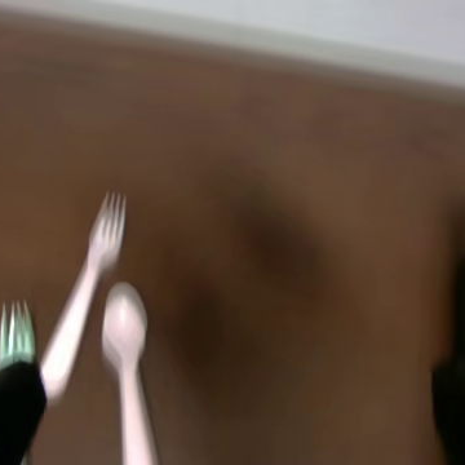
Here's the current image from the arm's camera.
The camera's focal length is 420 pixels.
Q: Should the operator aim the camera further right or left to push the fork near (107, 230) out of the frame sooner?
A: Right.
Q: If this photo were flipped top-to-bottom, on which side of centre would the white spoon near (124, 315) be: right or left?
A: Left.
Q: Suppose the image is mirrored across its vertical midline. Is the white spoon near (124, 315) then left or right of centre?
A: Right.
